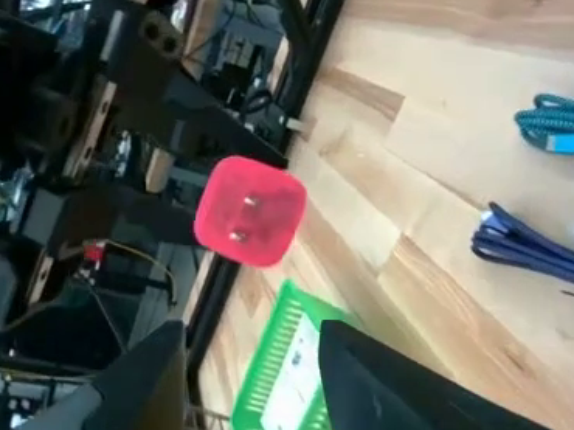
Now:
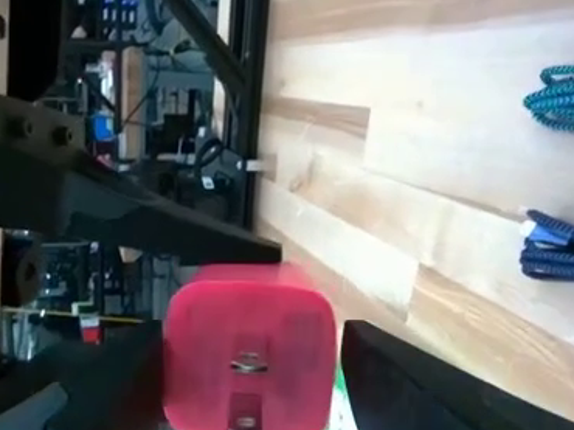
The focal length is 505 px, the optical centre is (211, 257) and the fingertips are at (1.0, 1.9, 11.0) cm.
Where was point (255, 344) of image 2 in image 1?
[259, 196]
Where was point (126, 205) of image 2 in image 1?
[206, 102]
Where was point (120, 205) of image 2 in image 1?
[202, 101]
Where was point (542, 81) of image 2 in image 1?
[534, 103]
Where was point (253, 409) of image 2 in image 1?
[246, 232]
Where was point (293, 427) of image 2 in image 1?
[264, 245]
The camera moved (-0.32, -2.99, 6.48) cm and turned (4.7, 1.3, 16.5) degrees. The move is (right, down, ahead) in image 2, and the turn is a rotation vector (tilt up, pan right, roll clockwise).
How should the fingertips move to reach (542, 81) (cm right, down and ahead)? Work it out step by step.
Match in image 1: (534, 103)
Lens distortion: small
Corrected for the turn = (534, 103) rotated by (-4.7, -1.3, -16.5) degrees = (461, 69)
Parallax in x = 461 - 542 = -81 px
Pixels from centre = 461 - 211 = 250 px
Depth = (focal length * move right - pixels from centre * move ahead) / parallax = (505 * (-0.32) - 250 * 6.48) / (-81) = (-161.6 - 1620) / (-81) = -1781.6 / (-81) = 22.0 cm
Right of the camera ≈ 14.6 cm
Down from the camera ≈ -7.8 cm
Offset = (right, down, depth) - fingertips = (14.6, -7.8, 22.0) - (1.0, 1.9, 11.0) = (13.6, -9.7, 11.0) cm
Between the fingers? no
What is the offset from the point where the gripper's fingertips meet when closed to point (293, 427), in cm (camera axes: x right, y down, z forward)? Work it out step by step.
Match in image 1: (264, 245)
Lens distortion: small
Corrected for the turn = (264, 245) rotated by (-4.7, -1.3, -16.5) degrees = (253, 273)
Parallax in y = 273 - 427 = -154 px
Pixels from centre = 273 - 257 = 16 px
Depth = (focal length * move down - pixels from centre * move ahead) / parallax = (505 * (-2.99) - 16 * 6.48) / (-154) = (-1509.95 - 103.68) / (-154) = -1613.63 / (-154) = 10.5 cm
Right of the camera = (x - centre x) * depth / focal length = (293 - 211) * 10.5 / 505 = 1.7 cm
Down from the camera = (y - centre y) * depth / focal length = (427 - 257) * 10.5 / 505 = 3.5 cm
Offset = (right, down, depth) - fingertips = (1.7, 3.5, 10.5) - (1.0, 1.9, 11.0) = (0.7, 1.6, -0.5) cm
Between the fingers? maybe
